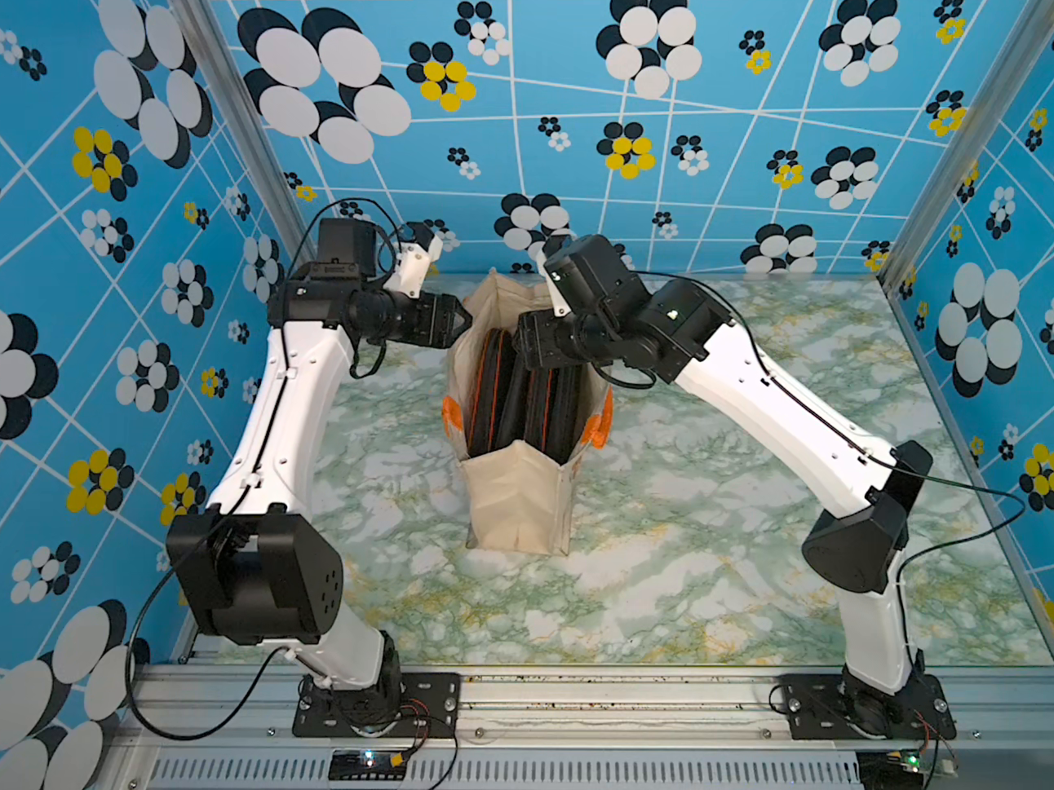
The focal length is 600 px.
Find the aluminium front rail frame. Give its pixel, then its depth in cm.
(217, 729), 41.2 cm
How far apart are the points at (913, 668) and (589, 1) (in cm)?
93.0
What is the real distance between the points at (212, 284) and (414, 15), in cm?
50.6
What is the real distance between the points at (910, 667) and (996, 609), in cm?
29.8
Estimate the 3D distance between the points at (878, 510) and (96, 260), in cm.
85.0
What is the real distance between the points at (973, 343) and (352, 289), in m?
1.007
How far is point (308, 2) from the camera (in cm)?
85.9
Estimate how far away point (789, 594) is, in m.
0.840
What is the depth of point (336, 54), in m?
0.912
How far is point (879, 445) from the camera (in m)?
0.491
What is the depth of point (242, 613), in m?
0.457
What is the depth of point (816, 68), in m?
0.936
